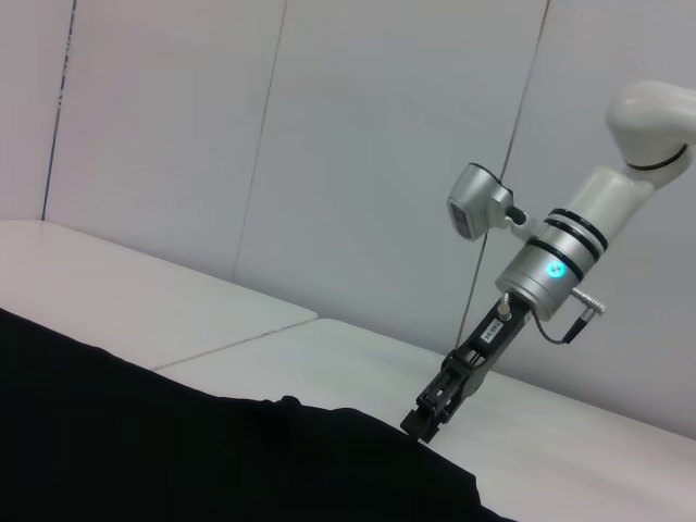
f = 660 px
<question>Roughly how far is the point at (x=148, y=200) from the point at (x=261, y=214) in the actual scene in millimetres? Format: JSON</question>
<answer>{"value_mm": 198}</answer>
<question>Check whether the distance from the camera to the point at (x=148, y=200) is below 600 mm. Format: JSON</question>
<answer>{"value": false}</answer>
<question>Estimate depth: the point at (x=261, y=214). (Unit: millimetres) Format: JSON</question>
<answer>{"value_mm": 961}</answer>
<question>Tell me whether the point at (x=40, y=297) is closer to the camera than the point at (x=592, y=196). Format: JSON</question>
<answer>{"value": false}</answer>
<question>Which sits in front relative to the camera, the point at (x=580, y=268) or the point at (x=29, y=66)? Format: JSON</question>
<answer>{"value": "point at (x=580, y=268)"}</answer>
